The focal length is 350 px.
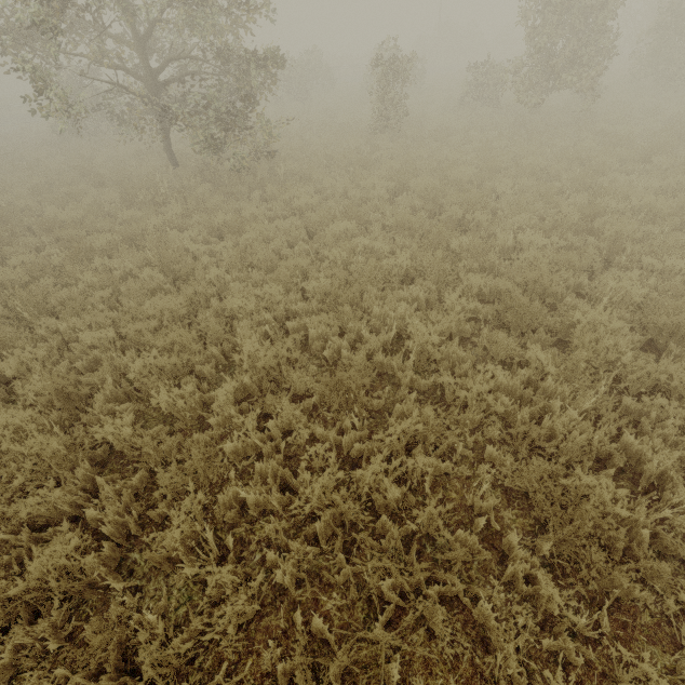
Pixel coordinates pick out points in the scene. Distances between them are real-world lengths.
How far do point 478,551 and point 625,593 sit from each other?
1.12 metres

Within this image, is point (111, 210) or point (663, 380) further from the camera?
point (111, 210)

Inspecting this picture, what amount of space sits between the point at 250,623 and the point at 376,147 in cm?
1316

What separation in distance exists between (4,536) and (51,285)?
18.2 feet

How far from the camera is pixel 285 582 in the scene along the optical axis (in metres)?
2.87

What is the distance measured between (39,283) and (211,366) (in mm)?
4988

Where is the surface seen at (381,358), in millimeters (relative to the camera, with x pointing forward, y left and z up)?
(4868, -555, -217)

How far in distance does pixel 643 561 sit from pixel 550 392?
1772 mm

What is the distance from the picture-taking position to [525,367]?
14.4 ft

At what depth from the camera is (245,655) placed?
2.80 m

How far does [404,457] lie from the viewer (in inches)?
142

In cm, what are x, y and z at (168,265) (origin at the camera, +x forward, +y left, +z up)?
(728, 367, 163)

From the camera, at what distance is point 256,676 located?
2.70m

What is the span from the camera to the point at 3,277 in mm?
6925

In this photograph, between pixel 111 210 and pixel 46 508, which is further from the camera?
pixel 111 210

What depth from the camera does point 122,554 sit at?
135 inches

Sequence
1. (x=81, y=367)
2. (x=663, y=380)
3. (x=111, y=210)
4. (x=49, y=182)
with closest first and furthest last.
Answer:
1. (x=663, y=380)
2. (x=81, y=367)
3. (x=111, y=210)
4. (x=49, y=182)

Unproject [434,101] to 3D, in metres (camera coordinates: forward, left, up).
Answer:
(18.97, -5.08, 13.29)

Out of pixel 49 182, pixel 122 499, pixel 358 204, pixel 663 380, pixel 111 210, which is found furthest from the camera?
pixel 49 182

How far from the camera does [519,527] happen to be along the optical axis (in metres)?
3.33

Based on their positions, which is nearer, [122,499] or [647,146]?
[122,499]

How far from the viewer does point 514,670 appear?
253 cm

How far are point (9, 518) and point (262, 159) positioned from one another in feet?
41.0
